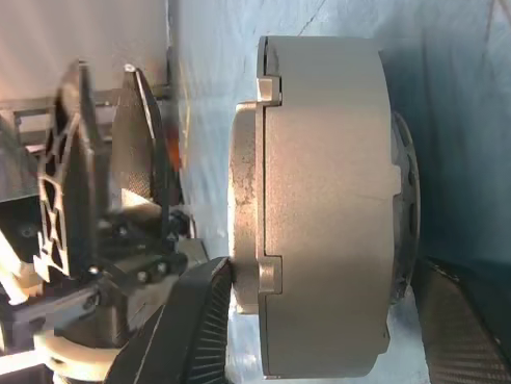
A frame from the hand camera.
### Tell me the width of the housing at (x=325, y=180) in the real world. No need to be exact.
It's about 5 centimeters across.

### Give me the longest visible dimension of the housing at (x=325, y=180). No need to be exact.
It's 8 centimeters long.

